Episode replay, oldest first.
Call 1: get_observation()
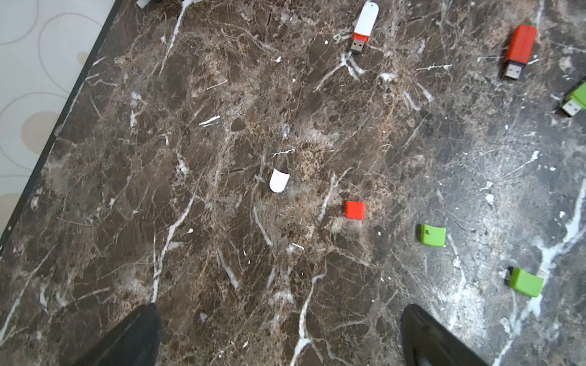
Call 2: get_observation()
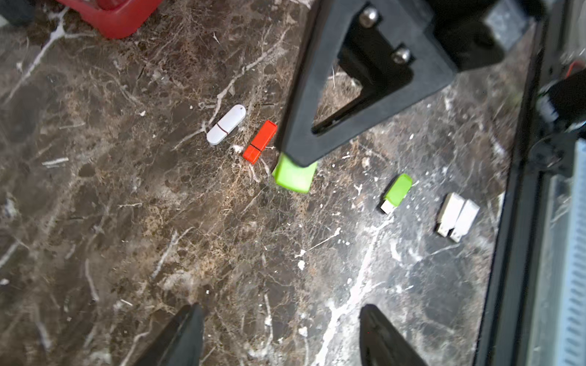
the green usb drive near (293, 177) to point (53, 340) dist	0.291m.
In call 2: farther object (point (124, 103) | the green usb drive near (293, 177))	Point (124, 103).
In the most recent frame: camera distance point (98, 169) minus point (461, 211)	-0.061m.
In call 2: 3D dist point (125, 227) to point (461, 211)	0.400m.
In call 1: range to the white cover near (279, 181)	0.259m.
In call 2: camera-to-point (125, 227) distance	0.259m.
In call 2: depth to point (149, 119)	0.288m.
